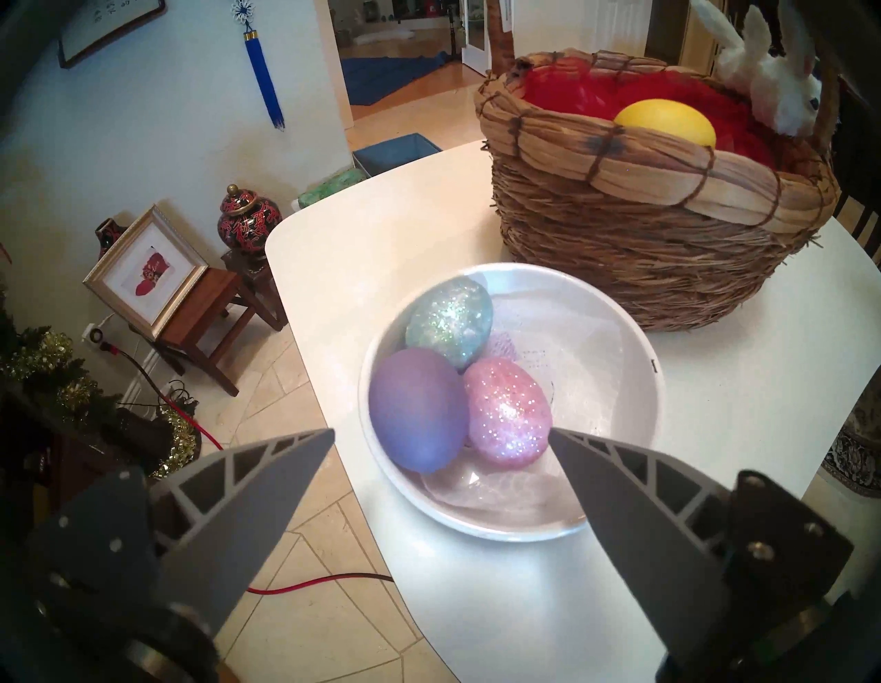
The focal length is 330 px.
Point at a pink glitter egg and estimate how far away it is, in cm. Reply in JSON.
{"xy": [509, 412], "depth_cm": 13.7}
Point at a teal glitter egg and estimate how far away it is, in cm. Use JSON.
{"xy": [449, 321], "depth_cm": 15.9}
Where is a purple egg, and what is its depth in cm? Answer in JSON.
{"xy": [418, 414], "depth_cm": 12.0}
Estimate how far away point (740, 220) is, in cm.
12.0
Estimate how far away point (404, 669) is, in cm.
64.9
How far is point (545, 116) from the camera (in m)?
0.14
